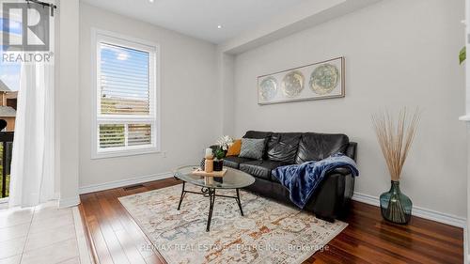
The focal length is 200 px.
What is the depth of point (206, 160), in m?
2.478
